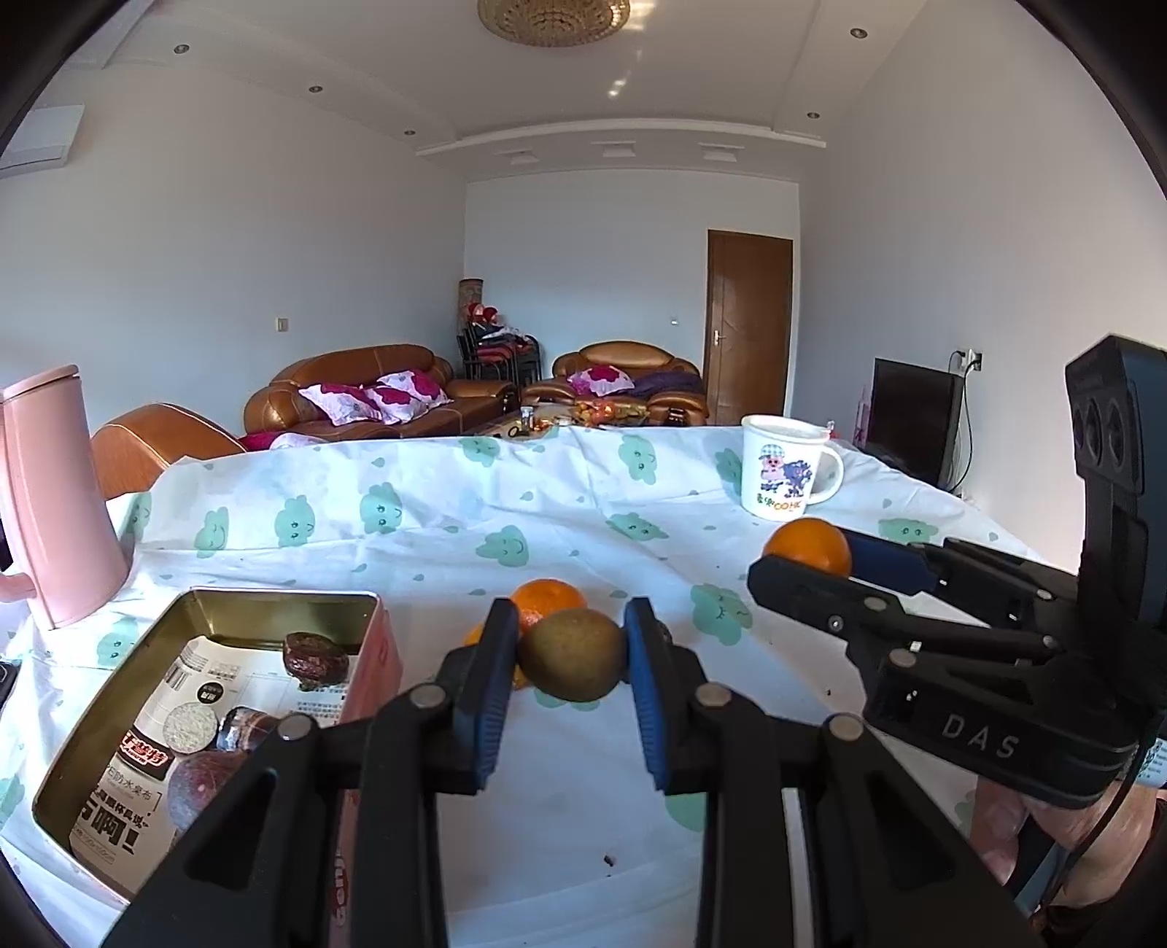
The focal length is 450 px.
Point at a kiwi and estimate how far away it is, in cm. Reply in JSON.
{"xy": [573, 656], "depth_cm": 10.4}
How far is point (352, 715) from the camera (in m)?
0.148
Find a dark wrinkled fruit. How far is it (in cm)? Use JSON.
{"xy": [313, 660], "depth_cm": 19.2}
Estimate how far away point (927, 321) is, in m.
1.686
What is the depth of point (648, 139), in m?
2.976
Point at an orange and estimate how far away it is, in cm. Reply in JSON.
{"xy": [808, 541], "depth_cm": 14.0}
